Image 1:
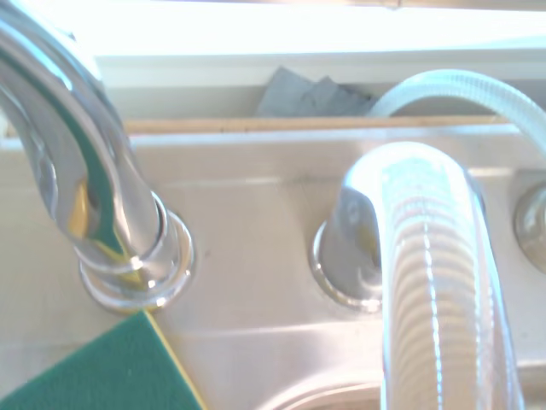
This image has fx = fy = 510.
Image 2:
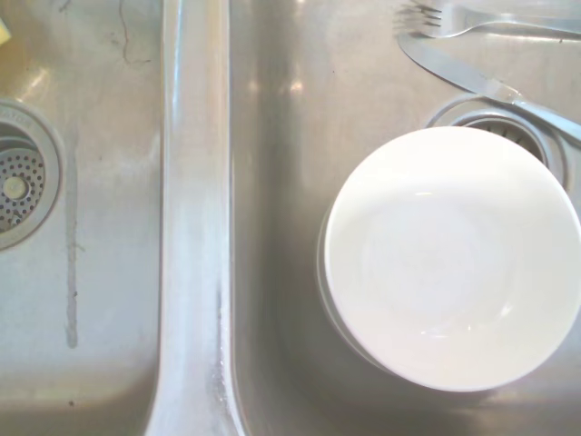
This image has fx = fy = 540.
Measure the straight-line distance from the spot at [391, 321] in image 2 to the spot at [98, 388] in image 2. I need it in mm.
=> roughly 222 mm
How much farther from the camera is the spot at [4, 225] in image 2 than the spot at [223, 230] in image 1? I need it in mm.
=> 90 mm
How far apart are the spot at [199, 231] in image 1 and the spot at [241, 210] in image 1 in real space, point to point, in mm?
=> roughly 29 mm
